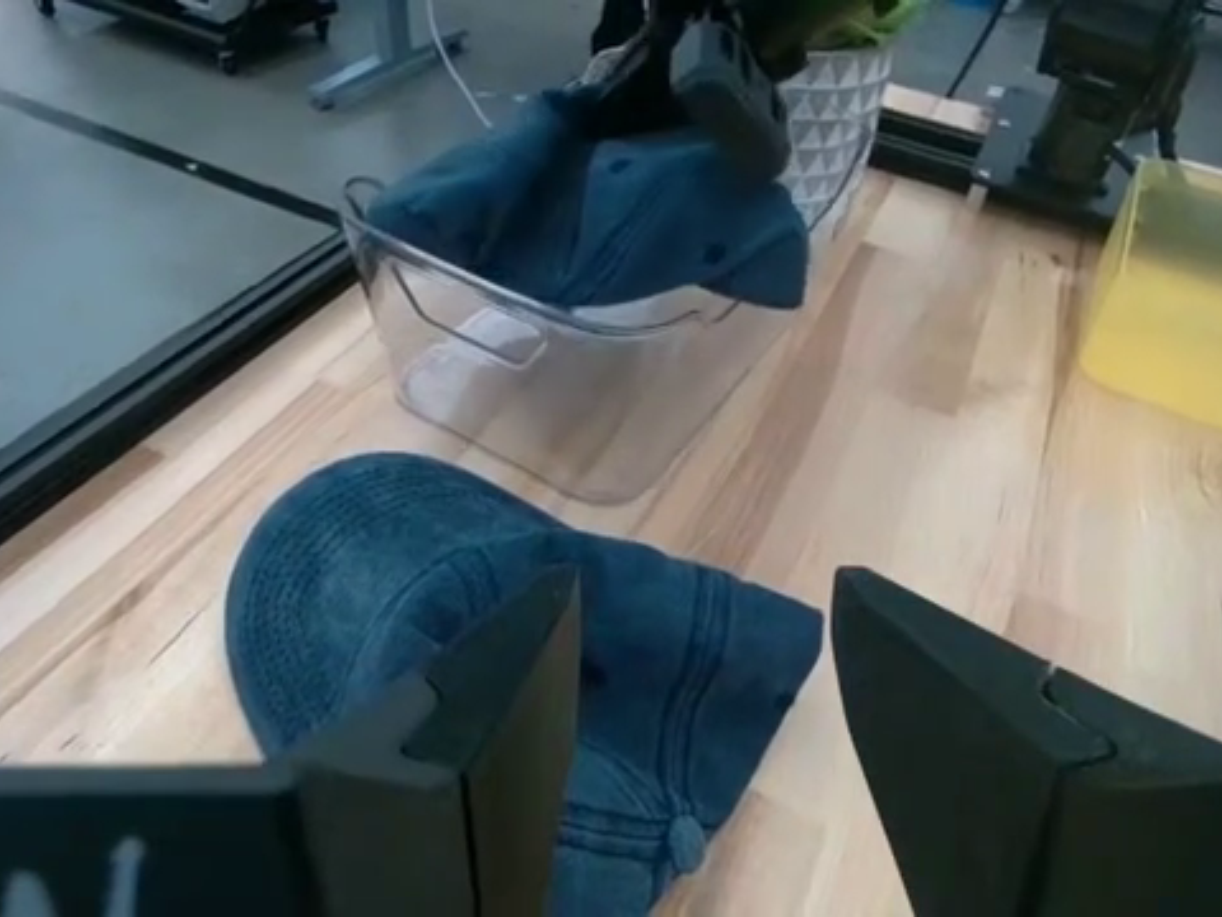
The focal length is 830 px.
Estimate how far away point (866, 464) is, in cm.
41.5
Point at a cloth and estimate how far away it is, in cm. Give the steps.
Pixel: (586, 220)
Endpoints: (455, 148), (803, 291)
Span in pixels = √((803 - 455)² + (291 - 148)²) = 376 px
True span ≈ 16.7 cm
Depth = focal length × true span / span in pixels = 830 × 16.7 / 376 = 36.9 cm
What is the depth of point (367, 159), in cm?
233.9
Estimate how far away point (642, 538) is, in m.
0.370
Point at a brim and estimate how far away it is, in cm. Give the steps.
Pixel: (388, 510)
Endpoints: (238, 690), (465, 471)
Span in pixels = √((465 - 238)² + (690 - 471)²) = 315 px
True span ≈ 11.7 cm
Depth = focal length × true span / span in pixels = 830 × 11.7 / 315 = 30.8 cm
